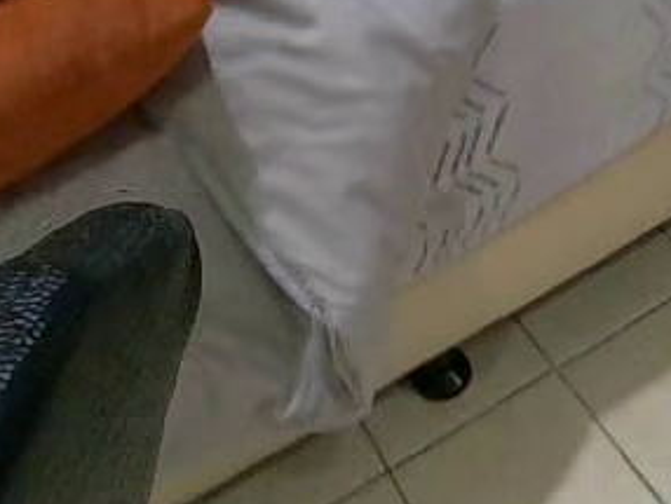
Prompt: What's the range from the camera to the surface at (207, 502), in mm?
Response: Approximately 949 millimetres.

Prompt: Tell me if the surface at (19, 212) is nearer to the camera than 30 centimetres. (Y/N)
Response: N.

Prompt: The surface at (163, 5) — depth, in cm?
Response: Looks like 53.5 centimetres.

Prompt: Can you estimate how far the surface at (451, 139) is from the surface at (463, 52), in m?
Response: roughly 0.080 metres

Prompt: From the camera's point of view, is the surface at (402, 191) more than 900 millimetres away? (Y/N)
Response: N.

